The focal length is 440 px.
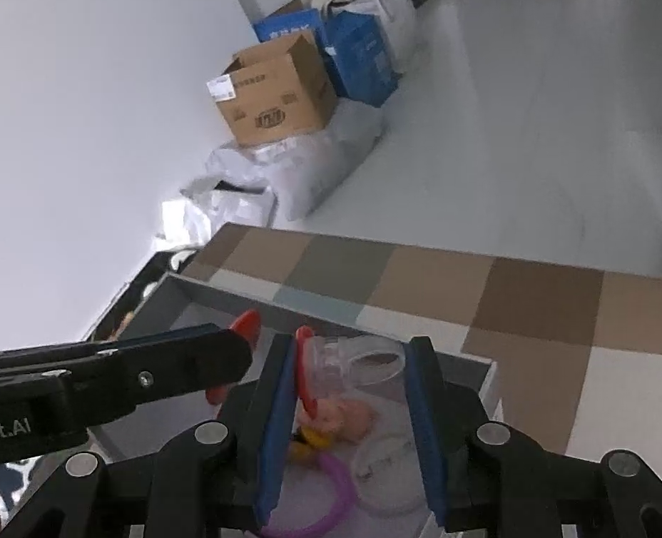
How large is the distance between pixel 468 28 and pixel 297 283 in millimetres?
1680

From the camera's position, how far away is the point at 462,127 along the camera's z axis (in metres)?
1.076

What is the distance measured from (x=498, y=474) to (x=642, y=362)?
0.141 metres

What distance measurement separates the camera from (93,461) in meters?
0.070

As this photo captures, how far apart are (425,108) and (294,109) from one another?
0.415 m

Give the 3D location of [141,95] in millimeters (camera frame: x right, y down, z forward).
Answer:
(-475, -419, 957)

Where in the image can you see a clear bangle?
(385,470)

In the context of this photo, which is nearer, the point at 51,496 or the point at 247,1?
the point at 51,496

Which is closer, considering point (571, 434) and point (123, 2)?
point (571, 434)

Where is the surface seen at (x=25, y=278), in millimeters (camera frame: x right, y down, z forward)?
(-695, 36, 826)

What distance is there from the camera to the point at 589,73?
3.393 ft

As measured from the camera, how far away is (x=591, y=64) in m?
1.057

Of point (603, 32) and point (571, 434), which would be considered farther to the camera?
point (603, 32)

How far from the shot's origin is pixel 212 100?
112.2 cm

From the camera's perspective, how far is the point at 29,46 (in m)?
0.702

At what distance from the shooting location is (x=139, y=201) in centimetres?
102.1

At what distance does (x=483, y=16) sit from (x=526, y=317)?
72.69 inches

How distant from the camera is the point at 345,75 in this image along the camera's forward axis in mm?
1145
